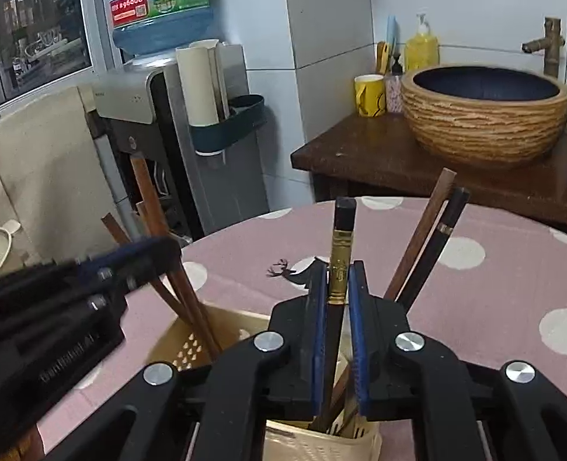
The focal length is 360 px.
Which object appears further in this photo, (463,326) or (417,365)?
(463,326)

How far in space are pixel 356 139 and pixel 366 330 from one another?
0.785 meters

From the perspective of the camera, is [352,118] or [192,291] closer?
[192,291]

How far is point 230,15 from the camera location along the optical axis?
77.0 centimetres

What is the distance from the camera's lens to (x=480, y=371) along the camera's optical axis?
7.2 cm

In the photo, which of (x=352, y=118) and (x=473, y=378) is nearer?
(x=473, y=378)

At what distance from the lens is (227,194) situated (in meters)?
0.930

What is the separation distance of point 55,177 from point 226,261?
25.59 inches

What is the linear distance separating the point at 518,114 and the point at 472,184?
0.501 ft

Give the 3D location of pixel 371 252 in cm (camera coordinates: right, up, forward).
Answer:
(12.1, -3.1, 48.9)

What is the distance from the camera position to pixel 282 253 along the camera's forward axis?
1.717ft

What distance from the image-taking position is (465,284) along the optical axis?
0.402 metres

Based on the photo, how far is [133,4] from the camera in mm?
623

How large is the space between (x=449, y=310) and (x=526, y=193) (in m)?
0.308

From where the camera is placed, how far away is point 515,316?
1.115 feet

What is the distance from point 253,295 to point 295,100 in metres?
0.518

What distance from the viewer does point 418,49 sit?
834 millimetres

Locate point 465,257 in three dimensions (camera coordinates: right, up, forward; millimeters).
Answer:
(241, -43, 437)

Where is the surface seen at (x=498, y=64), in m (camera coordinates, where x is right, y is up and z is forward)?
(0.583, 0.445, 0.774)

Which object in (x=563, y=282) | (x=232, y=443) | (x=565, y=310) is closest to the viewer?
(x=232, y=443)

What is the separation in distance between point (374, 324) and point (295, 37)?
772 mm

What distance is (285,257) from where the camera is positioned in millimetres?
512

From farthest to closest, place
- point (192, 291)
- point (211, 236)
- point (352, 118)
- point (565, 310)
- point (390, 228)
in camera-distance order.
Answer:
point (352, 118), point (211, 236), point (390, 228), point (565, 310), point (192, 291)
